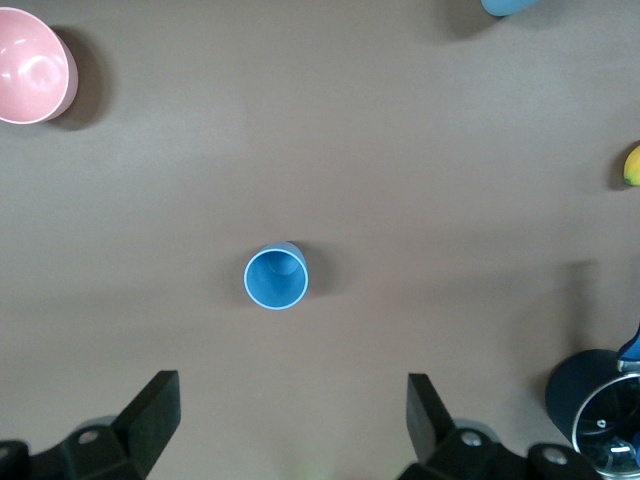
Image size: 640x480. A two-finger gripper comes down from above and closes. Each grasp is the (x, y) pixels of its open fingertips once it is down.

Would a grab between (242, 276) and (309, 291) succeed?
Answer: Yes

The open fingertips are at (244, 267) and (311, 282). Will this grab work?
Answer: Yes

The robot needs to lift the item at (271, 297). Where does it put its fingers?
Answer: [[245, 261], [309, 287]]

